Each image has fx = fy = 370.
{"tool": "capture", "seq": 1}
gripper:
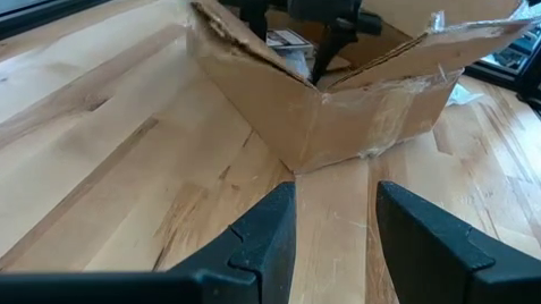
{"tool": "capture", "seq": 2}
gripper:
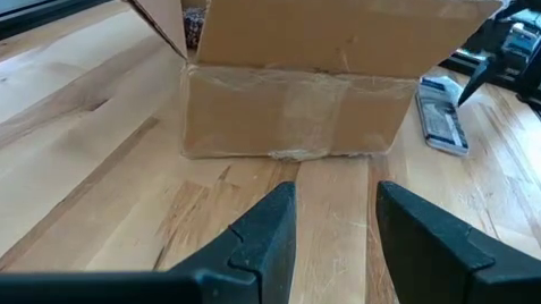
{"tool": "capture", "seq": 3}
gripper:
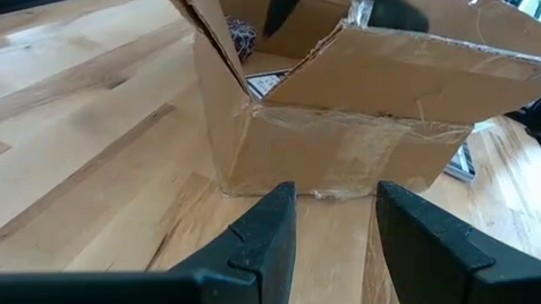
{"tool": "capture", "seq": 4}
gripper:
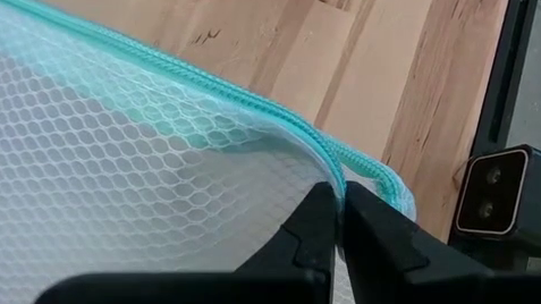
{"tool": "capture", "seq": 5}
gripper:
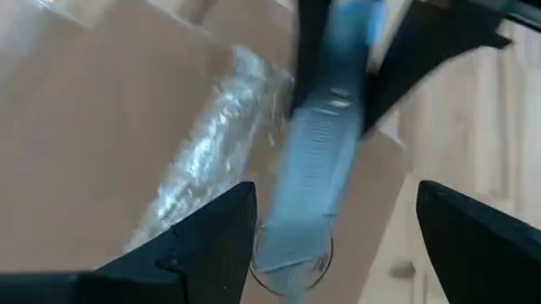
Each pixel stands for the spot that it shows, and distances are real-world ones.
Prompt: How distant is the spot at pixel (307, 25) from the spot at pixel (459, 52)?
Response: around 0.065 m

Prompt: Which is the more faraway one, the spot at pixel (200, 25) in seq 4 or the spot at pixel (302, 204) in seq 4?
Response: the spot at pixel (200, 25) in seq 4

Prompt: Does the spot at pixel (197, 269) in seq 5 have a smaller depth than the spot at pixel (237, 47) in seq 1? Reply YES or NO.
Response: YES

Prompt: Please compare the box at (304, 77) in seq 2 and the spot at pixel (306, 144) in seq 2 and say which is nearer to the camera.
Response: the box at (304, 77) in seq 2

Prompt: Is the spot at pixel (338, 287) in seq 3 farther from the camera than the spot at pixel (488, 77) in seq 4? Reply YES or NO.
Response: YES

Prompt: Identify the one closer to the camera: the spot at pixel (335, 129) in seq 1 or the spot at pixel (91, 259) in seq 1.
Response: the spot at pixel (91, 259) in seq 1

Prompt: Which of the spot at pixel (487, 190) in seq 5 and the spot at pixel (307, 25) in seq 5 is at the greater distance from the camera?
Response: the spot at pixel (487, 190) in seq 5

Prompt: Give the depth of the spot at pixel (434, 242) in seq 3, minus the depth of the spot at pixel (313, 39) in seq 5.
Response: -0.086 m

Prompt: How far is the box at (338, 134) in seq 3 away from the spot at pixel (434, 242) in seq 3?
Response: around 0.198 m

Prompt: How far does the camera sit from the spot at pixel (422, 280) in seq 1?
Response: around 0.074 m

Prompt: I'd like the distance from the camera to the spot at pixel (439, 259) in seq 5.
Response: around 0.090 m

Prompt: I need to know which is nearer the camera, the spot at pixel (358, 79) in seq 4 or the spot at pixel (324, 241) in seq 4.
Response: the spot at pixel (324, 241) in seq 4

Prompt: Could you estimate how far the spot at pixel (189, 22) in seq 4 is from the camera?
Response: around 0.225 m

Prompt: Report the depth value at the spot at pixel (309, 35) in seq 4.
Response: around 0.225 m

